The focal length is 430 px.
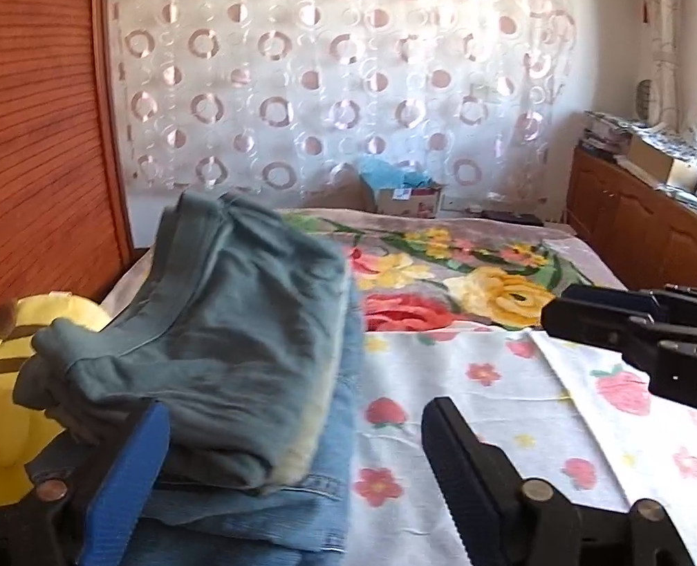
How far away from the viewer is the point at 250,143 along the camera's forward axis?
1835 millimetres

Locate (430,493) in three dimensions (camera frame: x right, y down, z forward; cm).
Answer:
(6.1, 14.5, 26.8)

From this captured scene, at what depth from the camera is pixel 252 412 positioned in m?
0.18

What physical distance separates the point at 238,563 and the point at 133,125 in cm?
201.7

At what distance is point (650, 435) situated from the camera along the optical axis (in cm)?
31.3

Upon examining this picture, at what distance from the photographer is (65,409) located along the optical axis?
0.576 ft

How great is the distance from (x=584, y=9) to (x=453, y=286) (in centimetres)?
176.0

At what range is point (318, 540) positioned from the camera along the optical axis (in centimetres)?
18.3

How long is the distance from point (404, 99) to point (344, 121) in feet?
0.98

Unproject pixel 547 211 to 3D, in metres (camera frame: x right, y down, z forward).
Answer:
(1.059, -0.382, 2.068)

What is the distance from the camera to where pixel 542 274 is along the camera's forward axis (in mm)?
1181

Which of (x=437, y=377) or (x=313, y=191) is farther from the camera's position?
(x=313, y=191)

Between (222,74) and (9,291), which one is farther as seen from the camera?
(222,74)

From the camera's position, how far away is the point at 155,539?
0.16 metres

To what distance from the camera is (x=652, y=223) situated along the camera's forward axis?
146.0 cm

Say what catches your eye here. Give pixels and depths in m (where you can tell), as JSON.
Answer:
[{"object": "patterned curtain", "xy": [339, 76], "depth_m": 1.735}, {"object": "wooden dresser", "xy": [665, 229]}]

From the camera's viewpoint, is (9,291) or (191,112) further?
(191,112)

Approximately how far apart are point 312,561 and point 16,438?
12.18 inches
